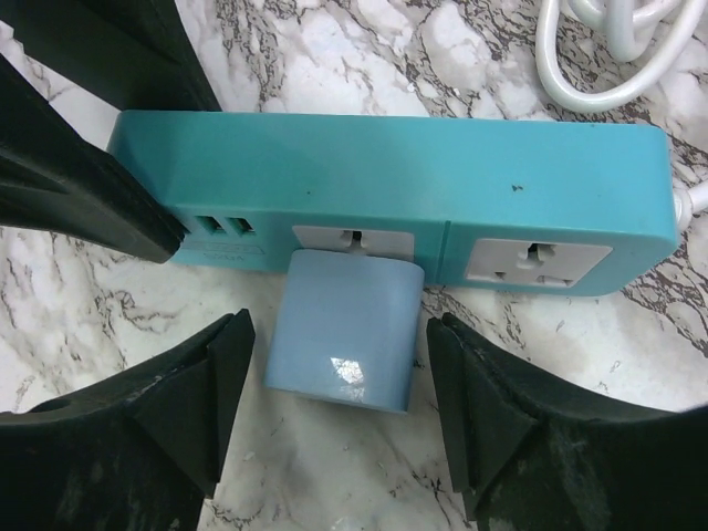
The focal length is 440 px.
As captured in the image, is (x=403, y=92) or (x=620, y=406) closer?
(x=620, y=406)

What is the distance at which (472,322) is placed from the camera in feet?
0.499

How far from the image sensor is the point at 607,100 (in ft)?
0.494

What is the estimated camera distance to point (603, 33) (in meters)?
0.158

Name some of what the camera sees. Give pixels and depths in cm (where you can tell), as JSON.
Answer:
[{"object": "white cable", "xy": [620, 45]}, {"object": "pale blue plug", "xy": [345, 328], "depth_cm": 11.8}, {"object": "teal power strip", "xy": [398, 166], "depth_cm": 11.1}]

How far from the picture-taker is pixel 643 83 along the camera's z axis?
148 mm

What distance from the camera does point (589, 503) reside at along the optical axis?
55 mm

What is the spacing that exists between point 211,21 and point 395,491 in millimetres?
203

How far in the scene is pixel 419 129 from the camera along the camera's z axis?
0.375ft

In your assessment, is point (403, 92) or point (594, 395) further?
point (403, 92)

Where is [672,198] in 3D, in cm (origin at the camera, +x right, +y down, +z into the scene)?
(7.7, -1.7, 10.5)

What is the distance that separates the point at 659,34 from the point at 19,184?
0.211 meters

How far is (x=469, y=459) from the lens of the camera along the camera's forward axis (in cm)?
10.1

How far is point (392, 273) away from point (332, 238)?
19mm

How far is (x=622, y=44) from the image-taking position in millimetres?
149

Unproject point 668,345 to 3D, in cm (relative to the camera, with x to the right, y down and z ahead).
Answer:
(10.4, 2.6, 14.3)

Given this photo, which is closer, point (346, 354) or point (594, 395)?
point (594, 395)

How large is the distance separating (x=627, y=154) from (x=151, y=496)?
0.430 ft
